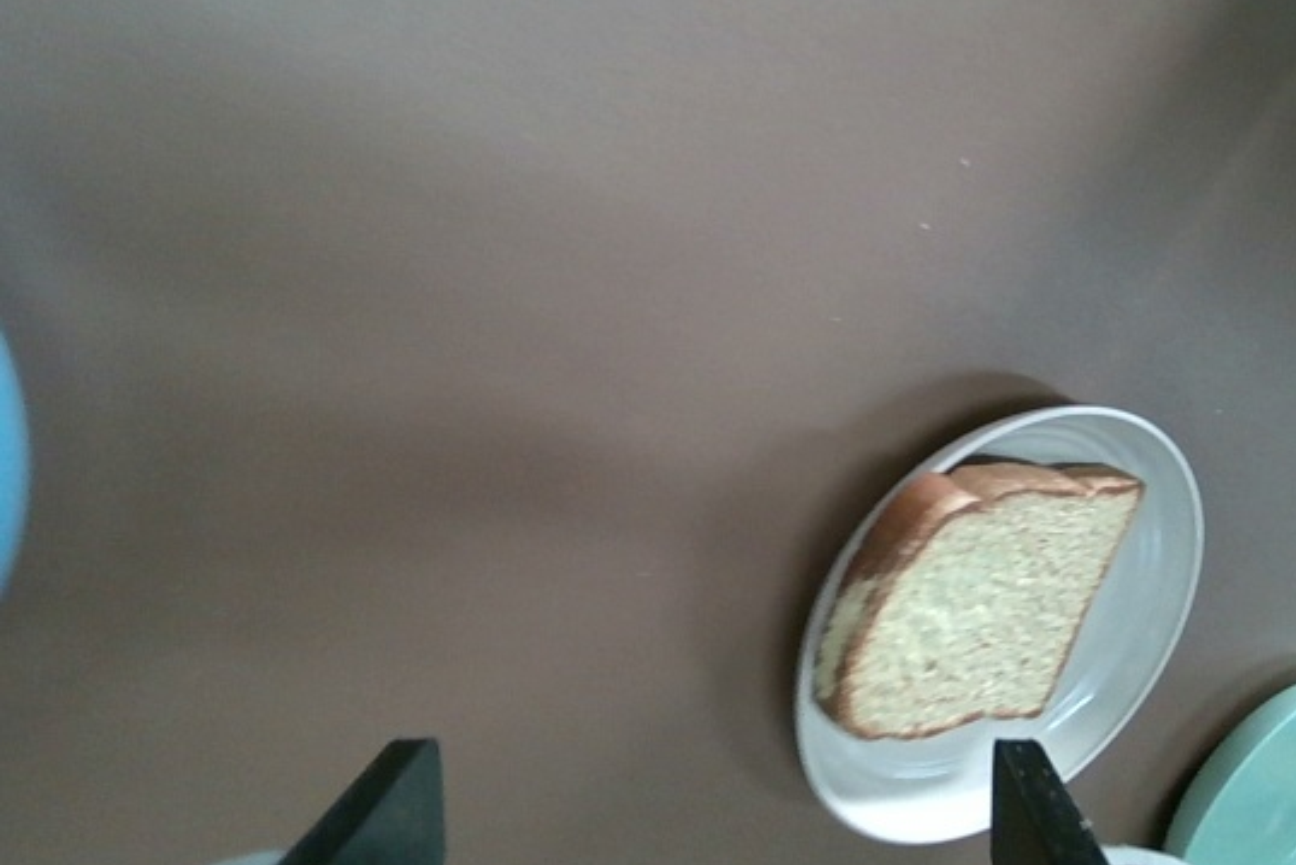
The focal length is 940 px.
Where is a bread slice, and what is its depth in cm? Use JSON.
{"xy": [972, 581], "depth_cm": 32.5}
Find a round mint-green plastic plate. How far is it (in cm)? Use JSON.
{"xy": [1282, 803], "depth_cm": 57.8}
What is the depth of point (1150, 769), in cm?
50.5
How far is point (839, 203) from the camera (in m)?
0.296
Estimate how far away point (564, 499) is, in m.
0.288
